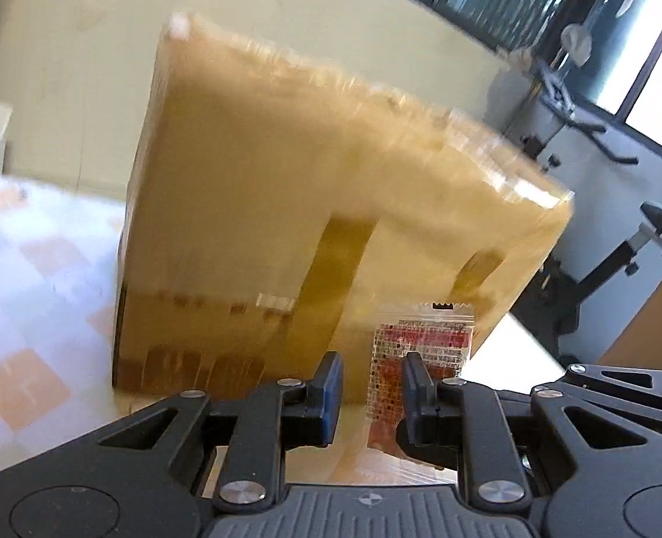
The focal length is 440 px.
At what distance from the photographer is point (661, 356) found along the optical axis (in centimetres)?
85.2

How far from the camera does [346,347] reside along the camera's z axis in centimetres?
28.3

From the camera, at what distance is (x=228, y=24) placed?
1201 mm

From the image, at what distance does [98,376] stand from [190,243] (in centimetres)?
13.3

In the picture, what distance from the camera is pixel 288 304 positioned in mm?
254

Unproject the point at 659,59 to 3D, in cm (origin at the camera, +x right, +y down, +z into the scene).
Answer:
(146.5, -95.6, 141.9)

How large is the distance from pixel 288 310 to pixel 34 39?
130.0 centimetres

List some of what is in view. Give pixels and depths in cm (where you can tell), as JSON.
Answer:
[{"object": "small clear snack packet", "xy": [417, 352]}, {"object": "cardboard box", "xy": [291, 226], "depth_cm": 22.5}, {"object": "exercise bike", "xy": [601, 274], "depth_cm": 128.6}]

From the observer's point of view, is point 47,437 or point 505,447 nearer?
point 505,447

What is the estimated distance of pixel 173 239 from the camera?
0.21 m

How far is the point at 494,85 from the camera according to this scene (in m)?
1.73

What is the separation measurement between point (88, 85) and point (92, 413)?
124.2 cm

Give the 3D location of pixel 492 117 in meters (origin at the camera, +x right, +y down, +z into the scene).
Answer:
(0.717, -0.687, 1.817)

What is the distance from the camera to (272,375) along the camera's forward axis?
0.944 ft

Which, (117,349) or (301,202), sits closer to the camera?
(301,202)

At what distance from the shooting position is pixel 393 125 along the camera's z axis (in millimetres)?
207

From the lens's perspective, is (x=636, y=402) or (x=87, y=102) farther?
(x=87, y=102)

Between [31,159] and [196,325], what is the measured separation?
134.0cm
